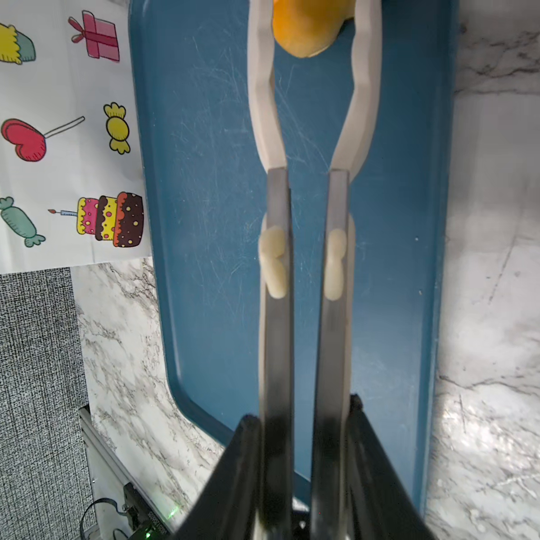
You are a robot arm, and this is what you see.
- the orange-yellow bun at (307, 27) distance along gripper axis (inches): 4.3
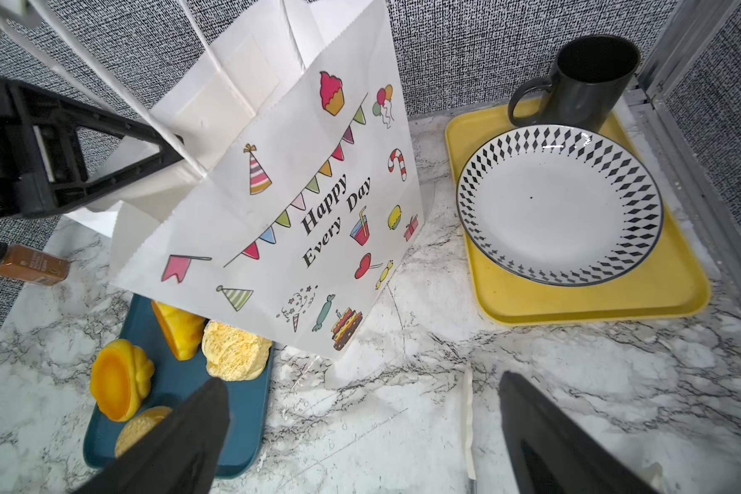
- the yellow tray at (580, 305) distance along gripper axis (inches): 7.3
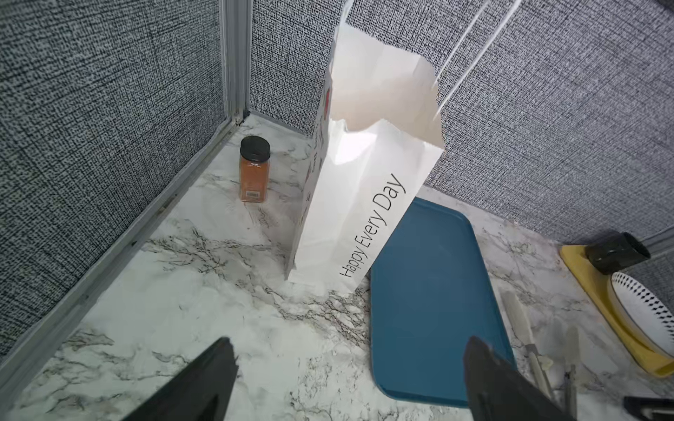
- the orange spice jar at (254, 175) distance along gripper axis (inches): 11.5
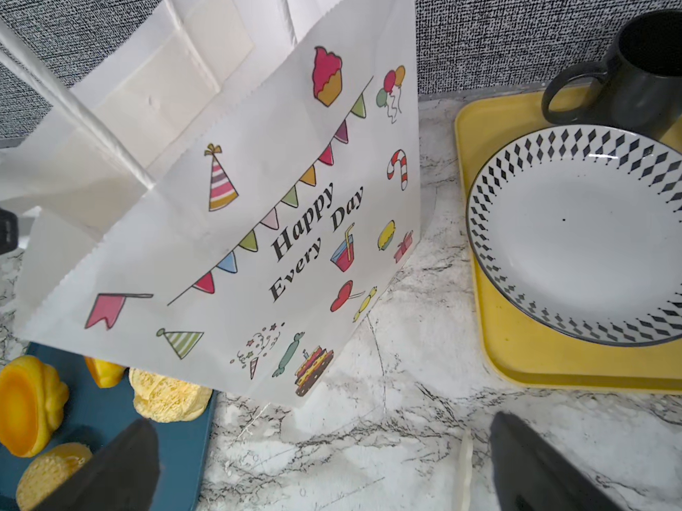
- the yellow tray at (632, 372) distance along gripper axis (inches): 6.0
